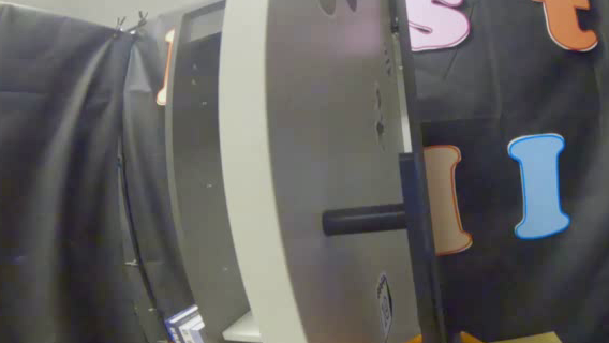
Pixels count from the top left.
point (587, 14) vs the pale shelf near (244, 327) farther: Point (587, 14).
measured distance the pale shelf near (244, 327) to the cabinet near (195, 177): 29.5cm.
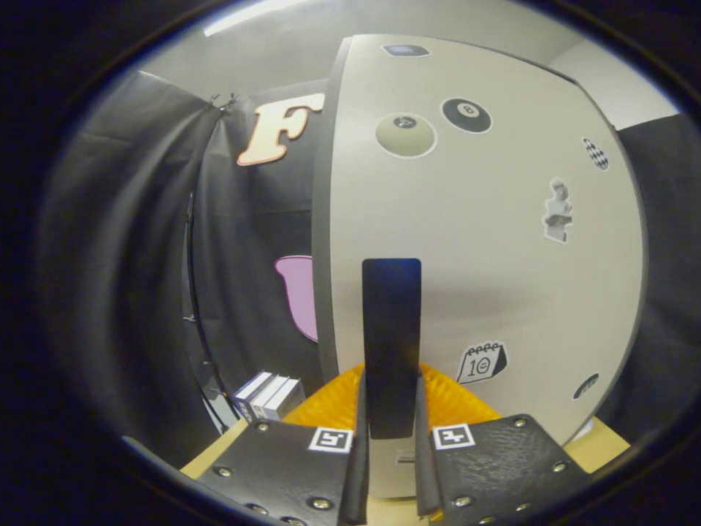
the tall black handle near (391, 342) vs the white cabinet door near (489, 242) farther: The white cabinet door.
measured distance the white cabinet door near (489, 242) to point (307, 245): 53.5cm.
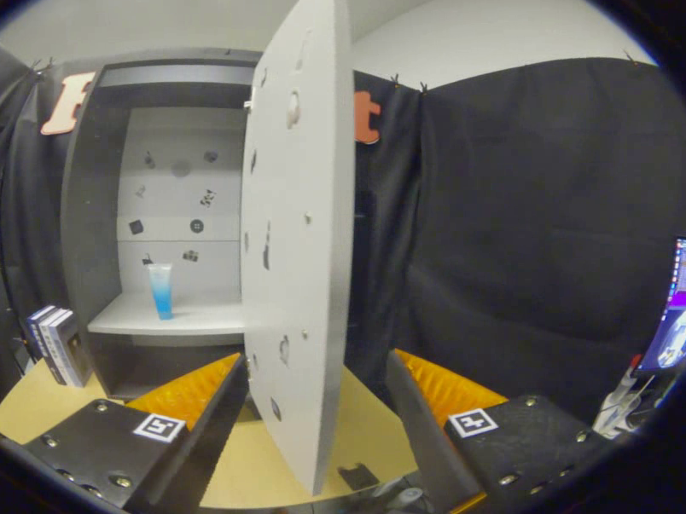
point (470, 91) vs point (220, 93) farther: Point (470, 91).
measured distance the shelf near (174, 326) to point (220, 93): 59.8cm.
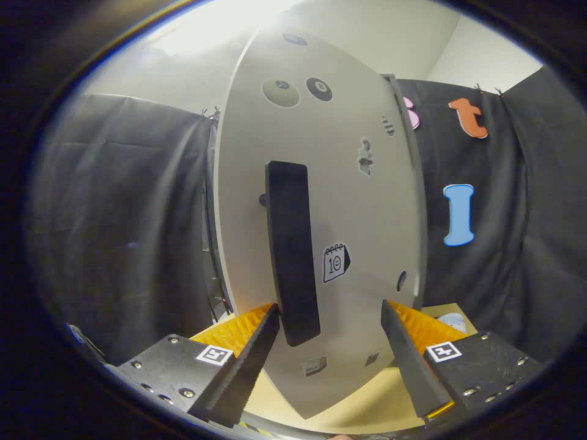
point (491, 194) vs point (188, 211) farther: Point (188, 211).
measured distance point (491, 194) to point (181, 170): 158.1cm.
